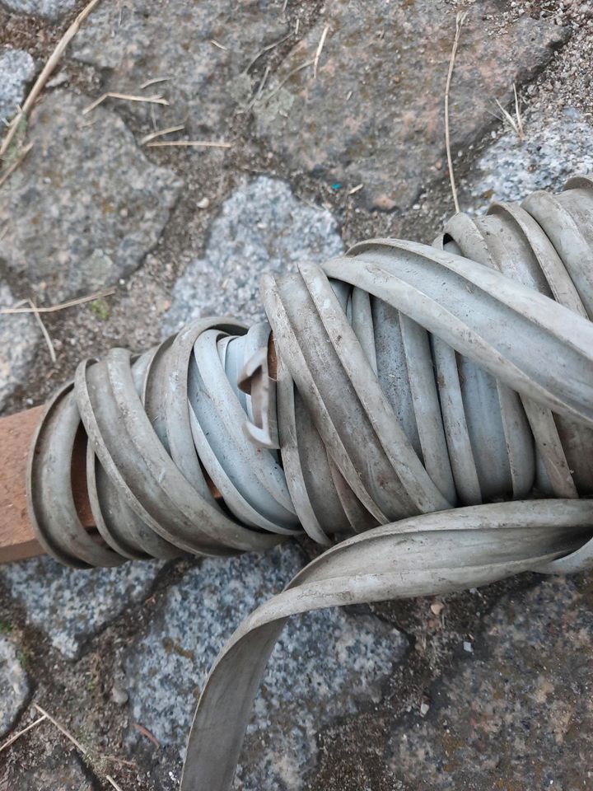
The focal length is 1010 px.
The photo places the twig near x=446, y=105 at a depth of fifty centimetres.
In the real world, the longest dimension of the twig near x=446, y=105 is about ten centimetres.
